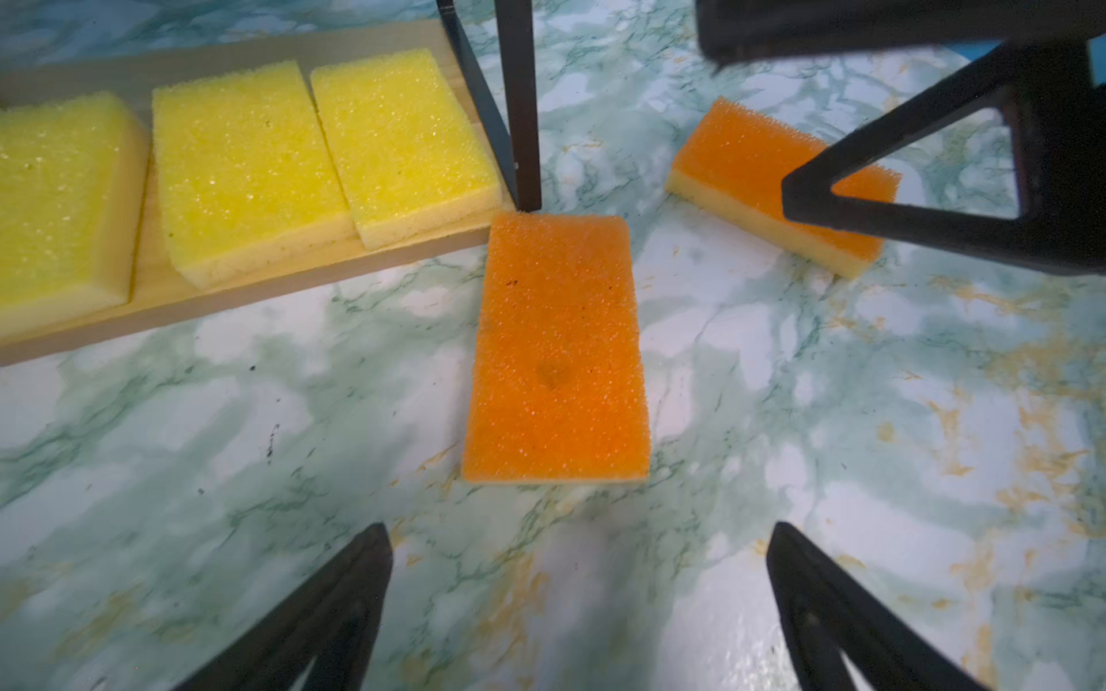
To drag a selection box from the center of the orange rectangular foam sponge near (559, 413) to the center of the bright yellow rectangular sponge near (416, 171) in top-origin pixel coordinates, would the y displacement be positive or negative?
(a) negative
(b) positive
a
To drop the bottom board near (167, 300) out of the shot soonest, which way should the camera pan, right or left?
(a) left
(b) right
b
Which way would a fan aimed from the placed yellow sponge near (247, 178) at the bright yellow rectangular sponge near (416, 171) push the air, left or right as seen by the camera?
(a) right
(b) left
a
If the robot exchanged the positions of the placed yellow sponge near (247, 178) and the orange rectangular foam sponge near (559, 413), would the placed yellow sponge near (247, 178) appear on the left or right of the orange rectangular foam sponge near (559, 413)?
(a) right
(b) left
a
